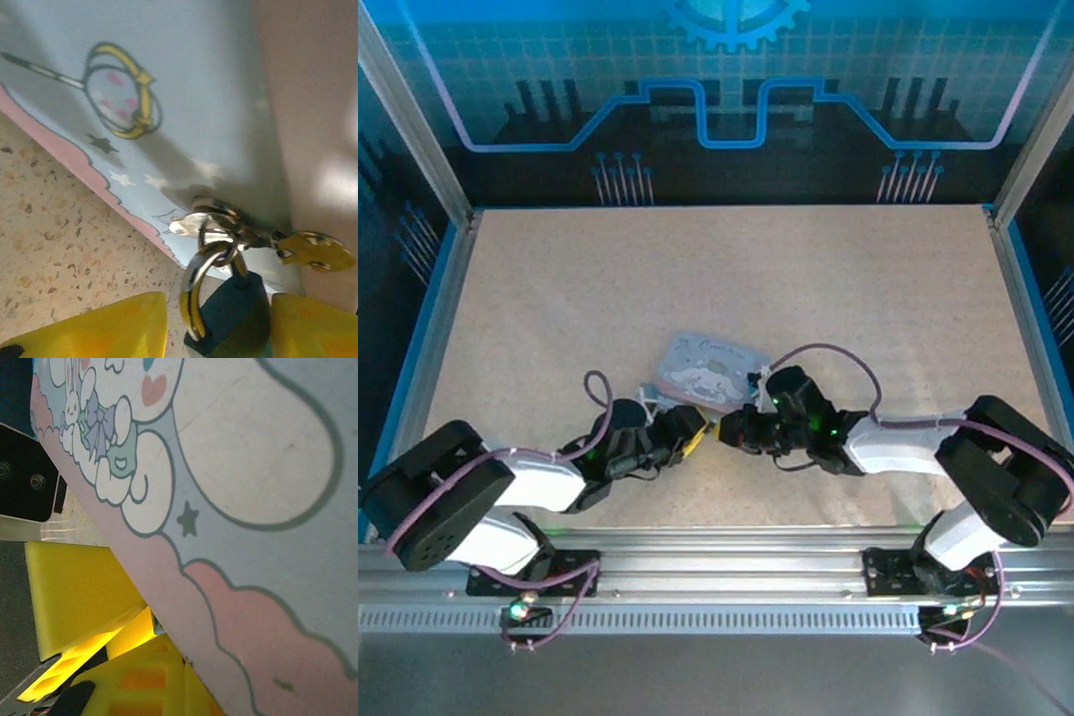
Input: Give the depth of the padlock near 237,328 relative to the camera. Measure in inches.
Output: Roughly 3 inches.
Input: Side of the brass hasp near 314,252 with respect to the end effector: left or right?
Output: Right.
Input: What vertical offset, in the gripper frame, lies between the brass hasp near 314,252 and the gripper's approach axis, in inches?
Output: Up: 1 inch.
